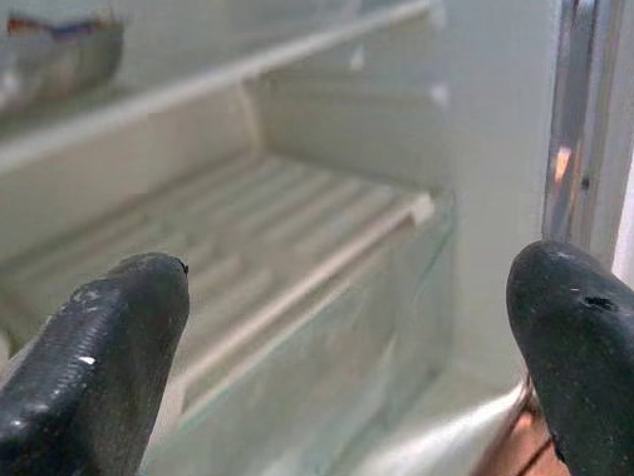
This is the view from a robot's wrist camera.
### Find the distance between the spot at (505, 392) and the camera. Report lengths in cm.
55.6 cm

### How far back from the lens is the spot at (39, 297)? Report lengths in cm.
38.8 cm

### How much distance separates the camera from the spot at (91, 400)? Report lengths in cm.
6.0 cm

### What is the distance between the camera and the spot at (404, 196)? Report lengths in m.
0.457 m

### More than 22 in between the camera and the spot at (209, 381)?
no

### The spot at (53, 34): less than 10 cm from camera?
no

